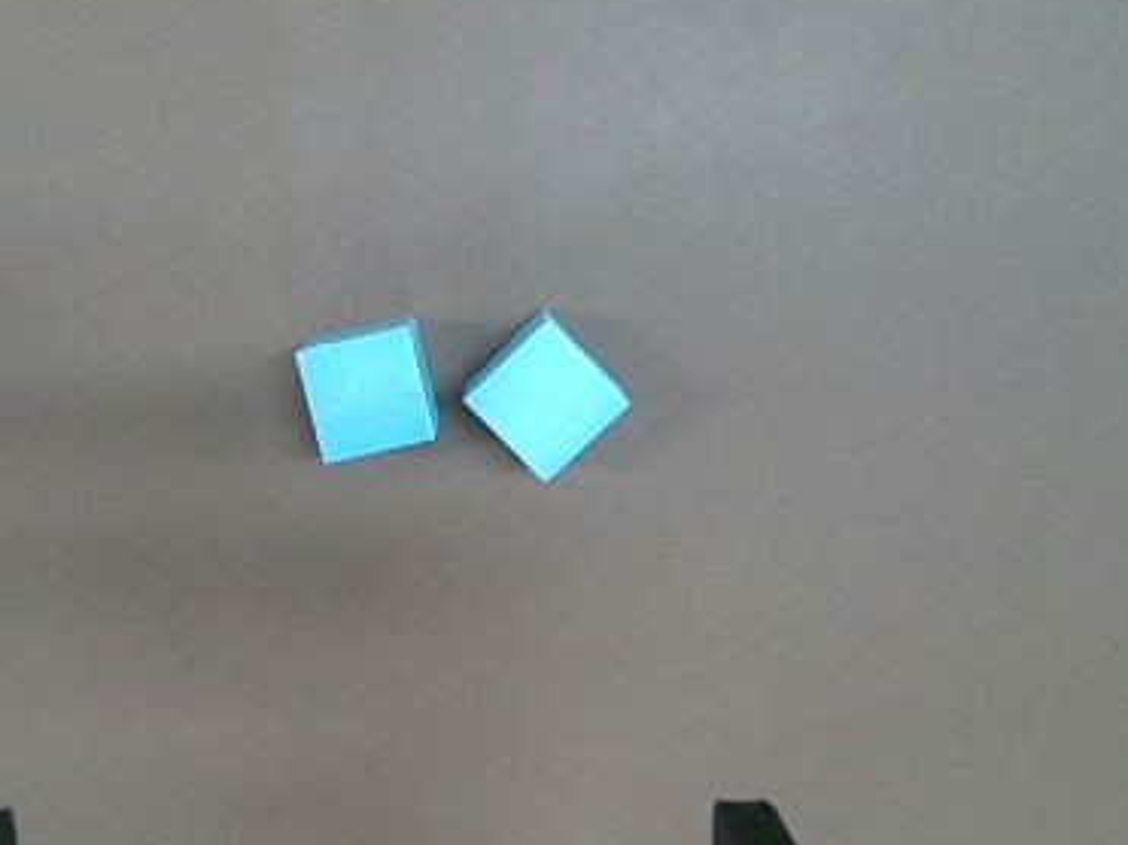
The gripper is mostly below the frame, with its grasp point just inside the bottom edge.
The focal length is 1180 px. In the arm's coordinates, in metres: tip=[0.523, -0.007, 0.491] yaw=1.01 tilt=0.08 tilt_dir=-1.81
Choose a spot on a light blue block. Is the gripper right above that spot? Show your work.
Light blue block: at (542, 393)
Spot straight below the gripper: (485, 389)
Offset right in the image ≈ 0.029 m
Offset up in the image ≈ -0.002 m
Image right, in the arm's axes = (cos(yaw), sin(yaw)) = (cos(1.01), sin(1.01)) = (0.532, 0.847)
Image up, in the arm's axes = (-sin(yaw), cos(yaw)) = (-0.847, 0.532)
Move = offset right × image right + offset up × image up = 0.029 × (0.532, 0.847) + (-0.002) × (-0.847, 0.532) = (0.017, 0.023) m
Target = tip + move = (0.523, -0.007) + (0.017, 0.023) = (0.540, 0.016) m
Distance to move = √(0.017² + 0.023²) = 0.029 m
Lined up (within 0.02 m)? 0.029 ≥ 0.02, so no
